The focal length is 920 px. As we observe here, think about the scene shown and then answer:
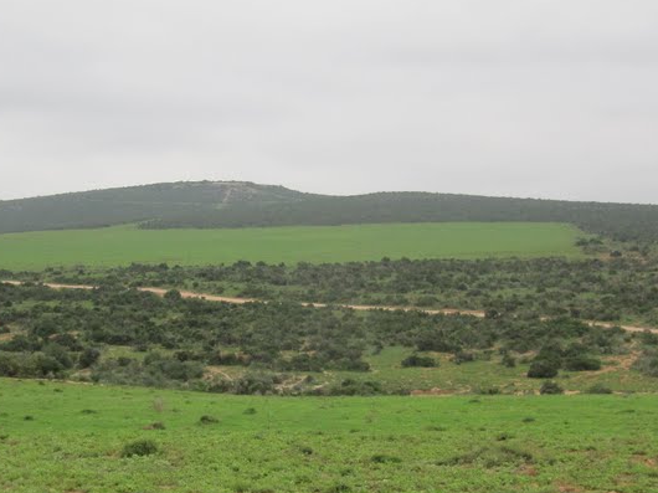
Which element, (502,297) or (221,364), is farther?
(502,297)

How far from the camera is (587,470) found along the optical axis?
70.8ft

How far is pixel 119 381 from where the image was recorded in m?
43.9

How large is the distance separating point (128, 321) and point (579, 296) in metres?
35.9

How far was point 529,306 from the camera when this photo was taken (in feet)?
231

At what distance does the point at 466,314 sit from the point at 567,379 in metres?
20.9

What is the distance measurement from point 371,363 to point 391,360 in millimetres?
1273

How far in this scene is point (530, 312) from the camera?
6673 centimetres

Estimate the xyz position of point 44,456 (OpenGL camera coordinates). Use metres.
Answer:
(-7.15, -5.26, -22.42)

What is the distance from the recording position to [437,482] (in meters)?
20.3

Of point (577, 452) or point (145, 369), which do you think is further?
point (145, 369)

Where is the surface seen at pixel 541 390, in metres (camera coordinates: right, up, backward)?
(9.45, -6.44, -41.09)

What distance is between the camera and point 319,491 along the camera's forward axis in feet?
63.2

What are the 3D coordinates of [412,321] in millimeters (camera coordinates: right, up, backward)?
(5667, -5121, -62763)

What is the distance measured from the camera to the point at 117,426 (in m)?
27.7

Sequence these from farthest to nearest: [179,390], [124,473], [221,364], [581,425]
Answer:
[221,364], [179,390], [581,425], [124,473]

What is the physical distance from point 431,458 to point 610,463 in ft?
14.0

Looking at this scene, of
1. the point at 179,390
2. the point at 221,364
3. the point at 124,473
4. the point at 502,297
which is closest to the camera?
the point at 124,473

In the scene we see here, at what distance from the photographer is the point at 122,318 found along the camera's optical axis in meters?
63.6

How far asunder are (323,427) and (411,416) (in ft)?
11.6

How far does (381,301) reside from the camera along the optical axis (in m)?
74.3

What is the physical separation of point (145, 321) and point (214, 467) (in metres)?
42.6

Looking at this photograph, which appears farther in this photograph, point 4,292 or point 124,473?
point 4,292
